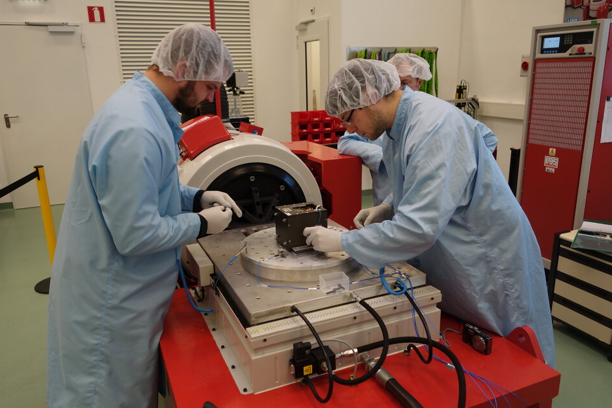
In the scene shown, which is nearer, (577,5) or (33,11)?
(577,5)

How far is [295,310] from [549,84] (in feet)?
8.96

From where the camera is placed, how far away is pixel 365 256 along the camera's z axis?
1138mm

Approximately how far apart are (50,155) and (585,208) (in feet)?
17.4

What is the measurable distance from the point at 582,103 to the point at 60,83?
16.4 feet

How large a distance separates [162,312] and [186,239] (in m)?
0.23

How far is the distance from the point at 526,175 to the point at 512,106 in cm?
146

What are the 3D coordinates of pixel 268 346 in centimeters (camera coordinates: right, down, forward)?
(-8, 30, 96)

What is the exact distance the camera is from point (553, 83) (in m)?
2.93

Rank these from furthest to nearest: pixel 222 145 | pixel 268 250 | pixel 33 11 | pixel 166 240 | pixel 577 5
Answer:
1. pixel 33 11
2. pixel 577 5
3. pixel 222 145
4. pixel 268 250
5. pixel 166 240

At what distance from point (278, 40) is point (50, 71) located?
265 centimetres

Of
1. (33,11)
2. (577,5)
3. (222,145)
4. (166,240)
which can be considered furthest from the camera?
(33,11)

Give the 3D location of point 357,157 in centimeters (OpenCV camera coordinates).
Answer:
(23, -21, 201)

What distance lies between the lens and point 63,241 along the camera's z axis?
1162 millimetres

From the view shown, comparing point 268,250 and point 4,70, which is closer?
point 268,250

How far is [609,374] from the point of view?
7.03ft

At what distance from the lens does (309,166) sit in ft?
6.91

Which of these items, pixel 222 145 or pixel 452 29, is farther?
pixel 452 29

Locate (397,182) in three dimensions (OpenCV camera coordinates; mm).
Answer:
(282, -66, 1384)

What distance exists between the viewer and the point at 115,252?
1.08m

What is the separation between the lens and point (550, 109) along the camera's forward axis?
2.97 metres

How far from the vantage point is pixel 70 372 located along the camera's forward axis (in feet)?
3.74

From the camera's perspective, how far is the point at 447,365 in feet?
3.48
